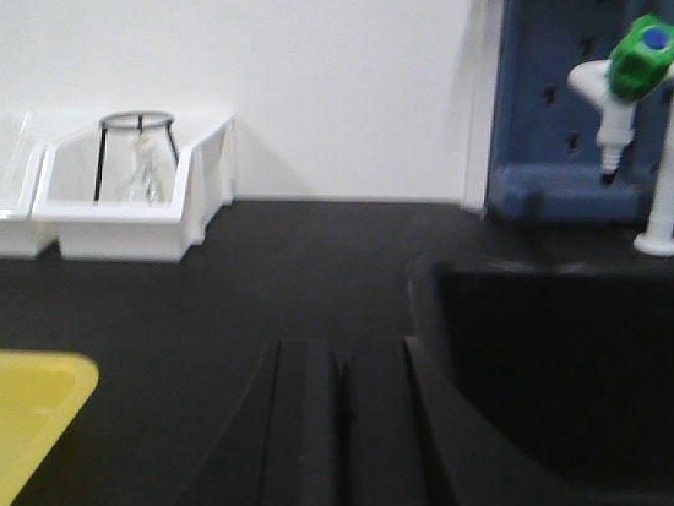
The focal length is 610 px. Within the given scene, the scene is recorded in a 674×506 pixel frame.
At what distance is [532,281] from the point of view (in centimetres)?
61.4

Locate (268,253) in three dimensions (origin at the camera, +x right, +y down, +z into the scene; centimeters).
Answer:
(-7.4, 0.0, 66.0)

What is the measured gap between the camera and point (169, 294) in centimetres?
57.7

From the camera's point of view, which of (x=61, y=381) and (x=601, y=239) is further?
(x=601, y=239)

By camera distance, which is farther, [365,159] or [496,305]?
[365,159]

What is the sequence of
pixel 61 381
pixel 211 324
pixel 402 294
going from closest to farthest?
1. pixel 61 381
2. pixel 211 324
3. pixel 402 294

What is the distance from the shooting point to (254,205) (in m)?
0.807

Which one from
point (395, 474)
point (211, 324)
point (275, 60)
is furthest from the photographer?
point (275, 60)

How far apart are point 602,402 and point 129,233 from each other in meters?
0.531

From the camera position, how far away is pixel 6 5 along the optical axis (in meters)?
0.757

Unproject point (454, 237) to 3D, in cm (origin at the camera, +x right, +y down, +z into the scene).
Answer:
(13.5, -1.8, 69.9)

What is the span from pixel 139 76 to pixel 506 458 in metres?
0.799

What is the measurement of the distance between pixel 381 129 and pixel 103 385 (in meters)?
0.483

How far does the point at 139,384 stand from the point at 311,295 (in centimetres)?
18.1

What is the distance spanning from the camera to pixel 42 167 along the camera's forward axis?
63.2 cm

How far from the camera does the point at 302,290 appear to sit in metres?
0.582

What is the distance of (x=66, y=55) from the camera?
0.778 metres

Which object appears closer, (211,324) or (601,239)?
(211,324)

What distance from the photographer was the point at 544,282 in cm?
61.4

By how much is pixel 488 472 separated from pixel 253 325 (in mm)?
458

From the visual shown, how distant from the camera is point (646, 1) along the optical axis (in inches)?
26.29

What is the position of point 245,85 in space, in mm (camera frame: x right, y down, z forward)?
(-118, -218, 777)
